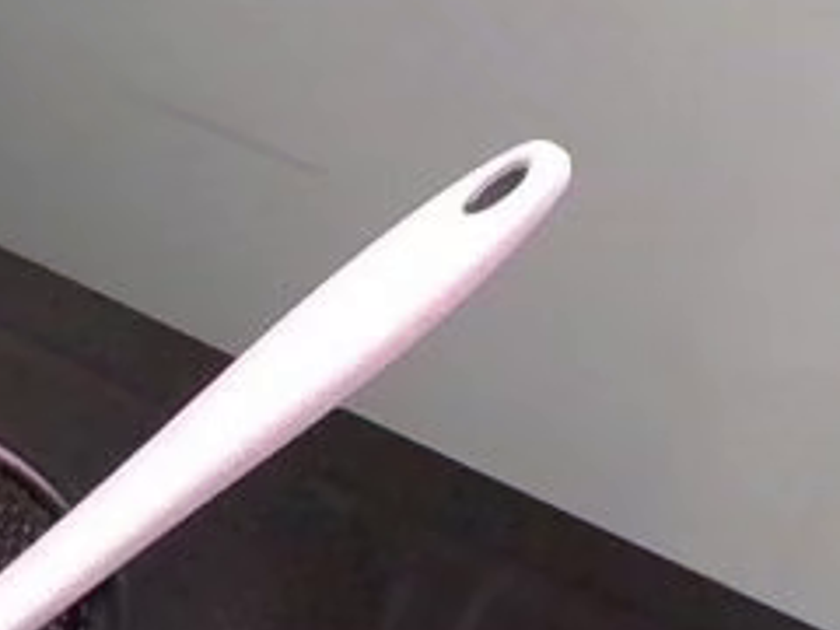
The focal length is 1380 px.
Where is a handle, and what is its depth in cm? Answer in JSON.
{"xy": [372, 309], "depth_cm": 18.8}
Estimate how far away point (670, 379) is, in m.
0.737
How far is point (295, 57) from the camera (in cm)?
73.3
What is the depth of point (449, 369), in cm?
77.4
